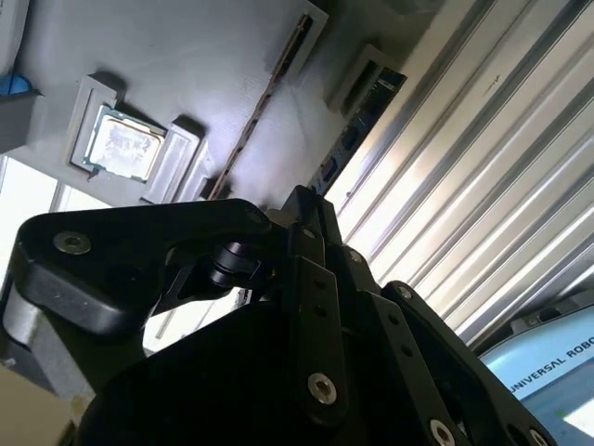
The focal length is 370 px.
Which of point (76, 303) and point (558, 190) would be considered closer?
point (76, 303)

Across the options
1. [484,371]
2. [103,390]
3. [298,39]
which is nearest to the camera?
[103,390]

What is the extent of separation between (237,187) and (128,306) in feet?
0.52

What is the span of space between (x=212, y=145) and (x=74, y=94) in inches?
3.05

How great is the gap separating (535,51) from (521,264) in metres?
0.14

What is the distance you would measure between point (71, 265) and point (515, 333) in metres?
0.29

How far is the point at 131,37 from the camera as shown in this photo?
0.18m

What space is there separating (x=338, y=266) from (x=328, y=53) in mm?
122

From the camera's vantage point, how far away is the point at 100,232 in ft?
0.26

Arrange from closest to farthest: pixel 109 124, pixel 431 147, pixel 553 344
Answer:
pixel 109 124
pixel 431 147
pixel 553 344

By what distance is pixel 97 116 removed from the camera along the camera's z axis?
193mm

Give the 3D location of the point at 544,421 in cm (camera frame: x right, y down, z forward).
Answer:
(19.6, 15.8, 28.8)

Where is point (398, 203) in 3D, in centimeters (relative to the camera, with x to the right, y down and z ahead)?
(6.5, -1.2, 23.5)

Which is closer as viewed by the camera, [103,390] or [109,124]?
[103,390]

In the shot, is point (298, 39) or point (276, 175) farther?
point (276, 175)

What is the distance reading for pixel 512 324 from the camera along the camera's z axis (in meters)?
0.27

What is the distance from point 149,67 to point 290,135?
0.08m

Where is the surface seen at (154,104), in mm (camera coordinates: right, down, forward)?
(-77, -64, 199)

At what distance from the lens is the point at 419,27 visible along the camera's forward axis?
184 millimetres

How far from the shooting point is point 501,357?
256 mm

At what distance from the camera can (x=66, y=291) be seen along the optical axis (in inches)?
2.55

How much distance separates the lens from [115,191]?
223 millimetres

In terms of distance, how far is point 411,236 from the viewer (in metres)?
0.25
